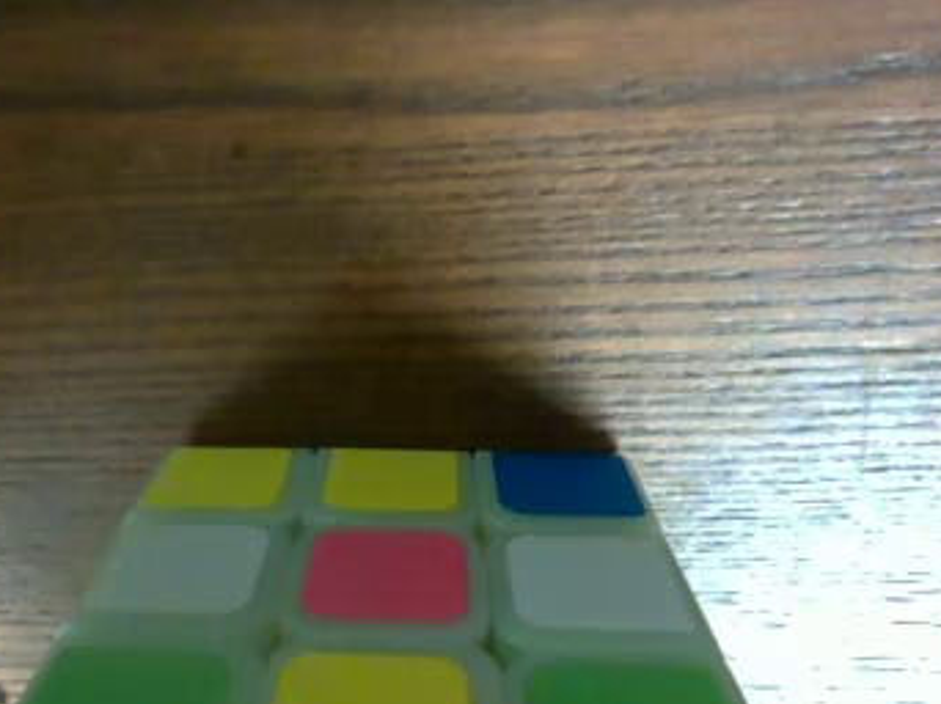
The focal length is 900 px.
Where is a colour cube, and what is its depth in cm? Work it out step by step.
Location: (386, 697)
Opposite edges: (37, 673), (727, 673)
Size in the image = 727 - 37 = 690 px
Actual size ≈ 5.5 cm
Depth = focal length × actual size / size in the image = 900 × 5.5 / 690 = 7.2 cm
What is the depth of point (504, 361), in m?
0.10
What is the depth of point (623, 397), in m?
0.11
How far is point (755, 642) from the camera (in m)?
0.12
